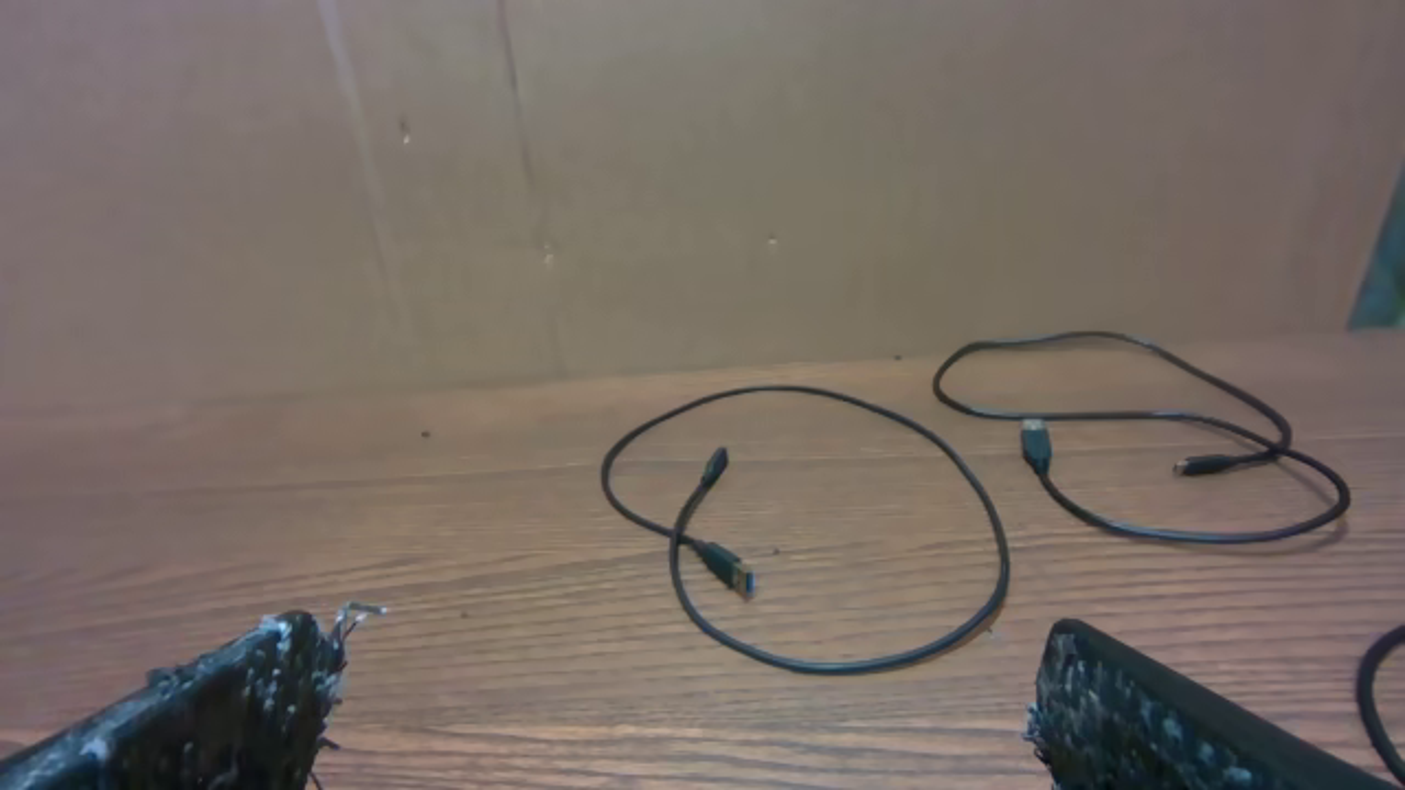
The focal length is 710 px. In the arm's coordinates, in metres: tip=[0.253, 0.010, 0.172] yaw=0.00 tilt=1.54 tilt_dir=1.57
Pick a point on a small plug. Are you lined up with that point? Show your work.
Small plug: pixel (725, 562)
Where the gripper would land if it went straight down: below the picture
Error right in the picture ≈ -0.003 m
Error up in the picture ≈ 0.232 m
Picture right, in the arm's axes = (cos(yaw), sin(yaw)) = (cos(0.00), sin(0.00)) = (1.000, 0.000)
Picture up, in the arm's axes = (-sin(yaw), cos(yaw)) = (0.000, 1.000)
Move = error right × picture right + error up × picture up = -0.003 × (1.000, 0.000) + 0.232 × (0.000, 1.000) = (-0.003, 0.232) m
Target = tip + move = (0.253, 0.010) + (-0.003, 0.232) = (0.250, 0.242) m
Length of the move = √((-0.003)² + 0.232²) = 0.232 m
Lined up (within 0.02 m)? 0.232 ≥ 0.02, so no
